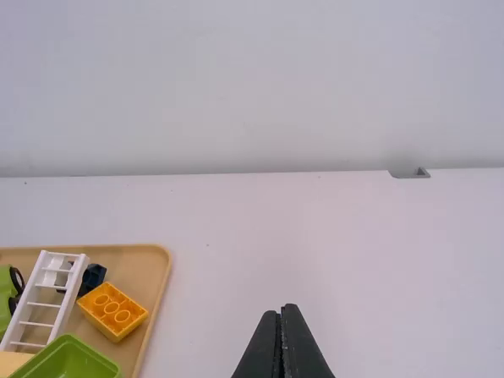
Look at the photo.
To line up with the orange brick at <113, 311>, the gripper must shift left.
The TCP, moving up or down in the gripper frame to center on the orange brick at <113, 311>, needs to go 5.5 in down.
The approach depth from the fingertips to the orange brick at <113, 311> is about 5.9 in.
